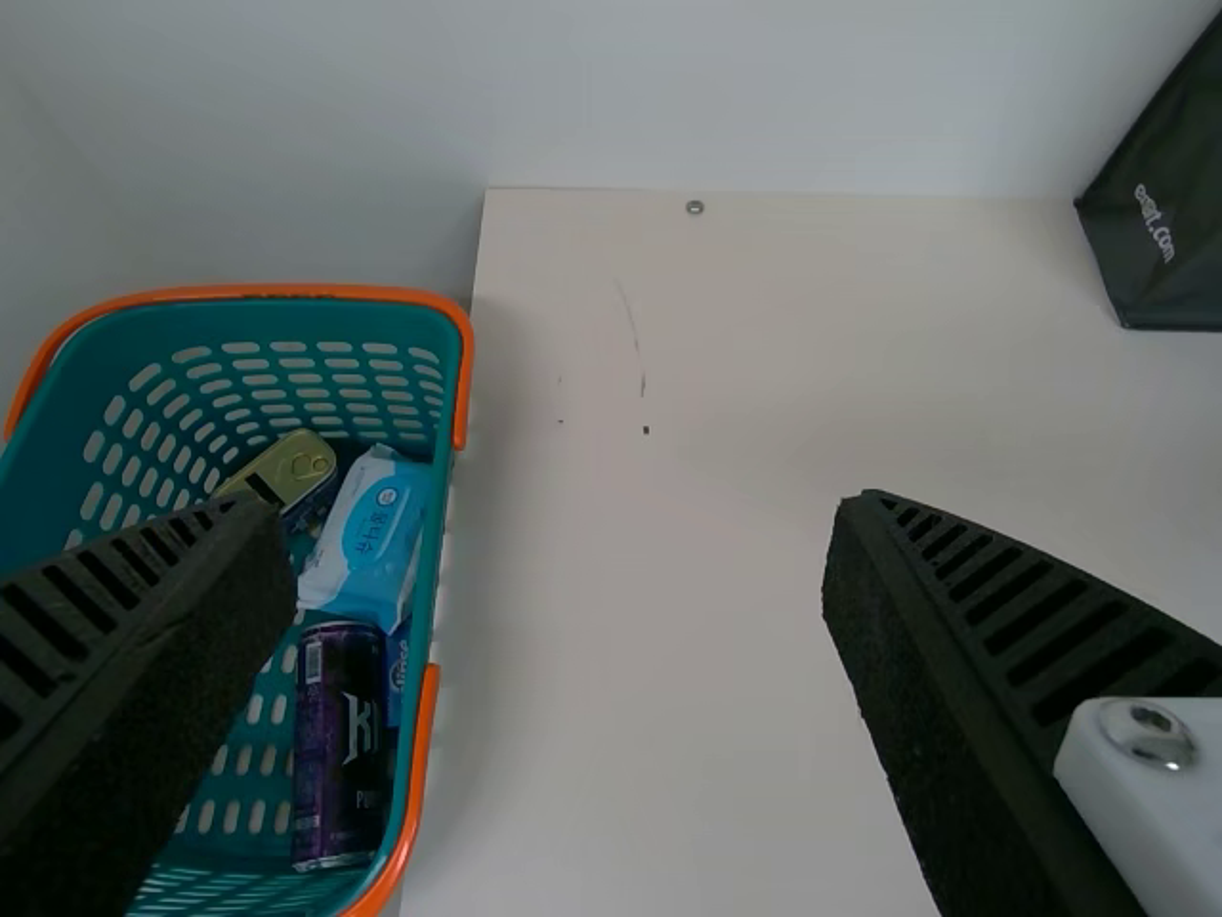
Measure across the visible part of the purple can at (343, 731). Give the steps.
True size ≈ 15.5 cm
Opposite edges: (337, 867), (348, 619)
Size in pixels = √((348 - 337)² + (867 - 619)²) = 248 px
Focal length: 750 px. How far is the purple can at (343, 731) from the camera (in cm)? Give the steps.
Depth = focal length · true size / size in pixels = 750 · 15.5 / 248 = 46.9 cm
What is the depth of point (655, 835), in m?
0.394
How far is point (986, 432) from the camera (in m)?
0.507
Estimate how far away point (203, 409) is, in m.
0.564
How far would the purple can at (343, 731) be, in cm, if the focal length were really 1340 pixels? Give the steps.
Depth = focal length · true size / size in pixels = 1340 · 15.5 / 248 = 83.8 cm
